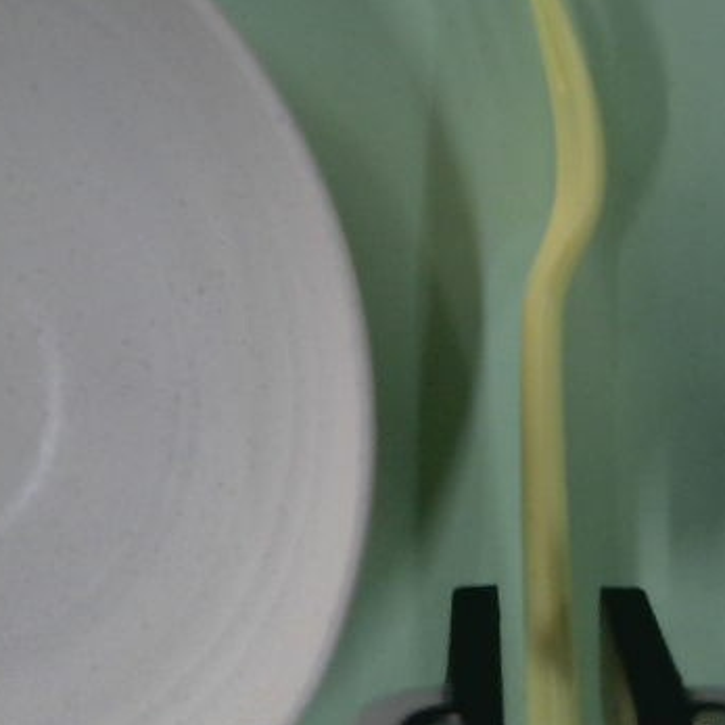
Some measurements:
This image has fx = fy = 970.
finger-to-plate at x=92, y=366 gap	10 centimetres
